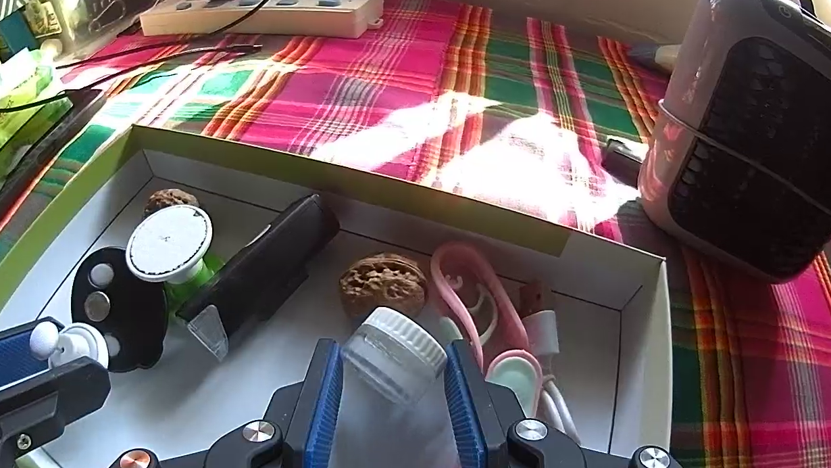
### gripper aperture needed for the small jar @ (x=393, y=354)?
a: 1.0 in
b: 0.5 in
a

### For this photo, is the walnut @ (x=378, y=280) or the small jar @ (x=393, y=354) closer to the camera?
a: the small jar
b: the walnut
a

### how far is the small jar @ (x=393, y=354) from the walnut @ (x=378, y=280) in real life
a: 1.1 in
b: 2.1 in
c: 0.3 in
d: 0.6 in
a

